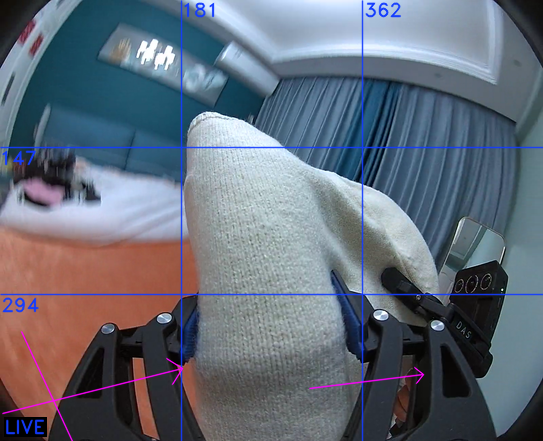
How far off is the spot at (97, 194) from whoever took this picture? 853 millimetres
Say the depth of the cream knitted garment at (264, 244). 98 millimetres
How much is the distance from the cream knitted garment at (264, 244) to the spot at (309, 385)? 69 millimetres
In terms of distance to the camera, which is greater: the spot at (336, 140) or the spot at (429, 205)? the spot at (336, 140)
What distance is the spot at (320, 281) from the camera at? 98 millimetres
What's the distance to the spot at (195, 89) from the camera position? 1677 millimetres
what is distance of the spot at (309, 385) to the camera 68 millimetres
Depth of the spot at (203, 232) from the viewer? 106 millimetres
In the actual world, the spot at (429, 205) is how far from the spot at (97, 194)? 2109 millimetres
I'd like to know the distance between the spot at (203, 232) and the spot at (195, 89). 2176 millimetres
